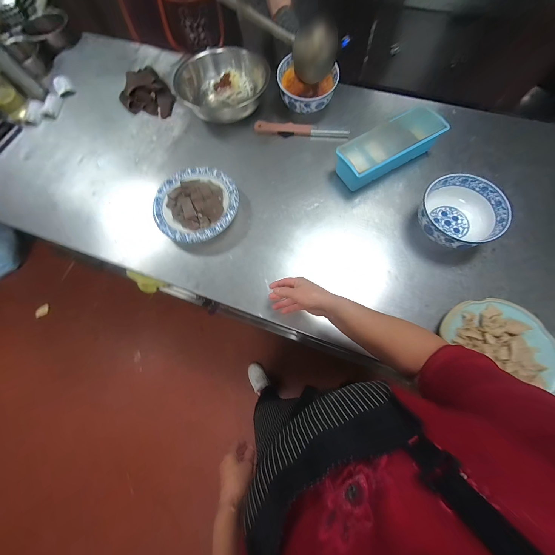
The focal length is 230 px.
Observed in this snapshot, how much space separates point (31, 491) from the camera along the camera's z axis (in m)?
1.02

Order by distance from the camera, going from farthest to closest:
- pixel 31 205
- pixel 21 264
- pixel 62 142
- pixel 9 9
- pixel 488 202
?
pixel 21 264, pixel 9 9, pixel 62 142, pixel 31 205, pixel 488 202

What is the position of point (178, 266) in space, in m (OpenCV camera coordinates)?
(-0.246, -0.027, 0.577)

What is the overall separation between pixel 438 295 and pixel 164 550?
150.5 centimetres

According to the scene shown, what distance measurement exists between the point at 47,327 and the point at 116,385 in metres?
0.62

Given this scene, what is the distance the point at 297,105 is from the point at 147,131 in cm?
46.5

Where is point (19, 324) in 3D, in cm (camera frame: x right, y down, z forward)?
(-150.5, 27.5, 136.2)

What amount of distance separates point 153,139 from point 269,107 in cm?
37.8

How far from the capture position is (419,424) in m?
0.22

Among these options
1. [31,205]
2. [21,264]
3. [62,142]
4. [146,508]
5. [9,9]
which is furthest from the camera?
[21,264]

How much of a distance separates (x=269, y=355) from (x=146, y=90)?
1334 mm

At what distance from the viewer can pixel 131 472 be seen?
1.08 m

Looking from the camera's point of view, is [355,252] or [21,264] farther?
[21,264]

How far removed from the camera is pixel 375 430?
232 mm

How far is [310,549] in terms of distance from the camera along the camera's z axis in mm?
180

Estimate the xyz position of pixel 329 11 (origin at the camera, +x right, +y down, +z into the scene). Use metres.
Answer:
(0.232, -1.193, 1.044)

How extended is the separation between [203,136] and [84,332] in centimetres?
132.2

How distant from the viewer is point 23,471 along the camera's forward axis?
3.482ft

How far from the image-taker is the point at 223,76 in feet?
2.46

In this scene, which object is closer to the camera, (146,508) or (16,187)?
(16,187)

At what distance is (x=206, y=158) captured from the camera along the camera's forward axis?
687 mm

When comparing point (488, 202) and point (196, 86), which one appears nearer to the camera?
point (488, 202)

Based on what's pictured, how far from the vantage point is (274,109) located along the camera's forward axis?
76.6 centimetres
